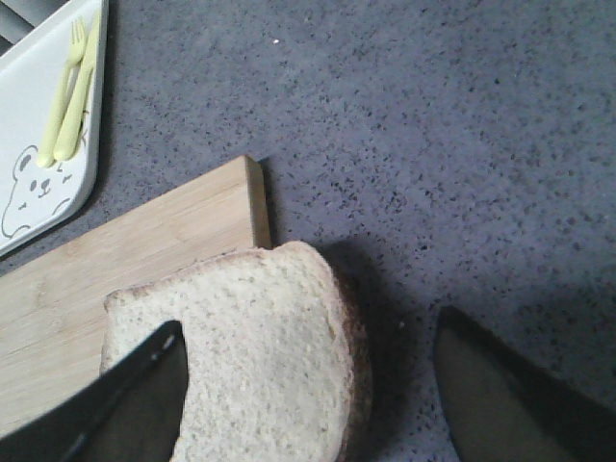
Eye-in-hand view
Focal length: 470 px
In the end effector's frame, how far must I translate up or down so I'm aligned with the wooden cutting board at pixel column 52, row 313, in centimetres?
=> 9.1 down
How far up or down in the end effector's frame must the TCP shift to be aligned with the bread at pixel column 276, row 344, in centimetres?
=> 4.3 down
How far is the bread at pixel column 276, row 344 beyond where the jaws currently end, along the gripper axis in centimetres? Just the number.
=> 6.4
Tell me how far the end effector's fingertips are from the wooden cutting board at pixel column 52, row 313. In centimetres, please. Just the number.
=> 24.9
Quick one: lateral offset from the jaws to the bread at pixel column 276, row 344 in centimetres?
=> 1.5 to the left
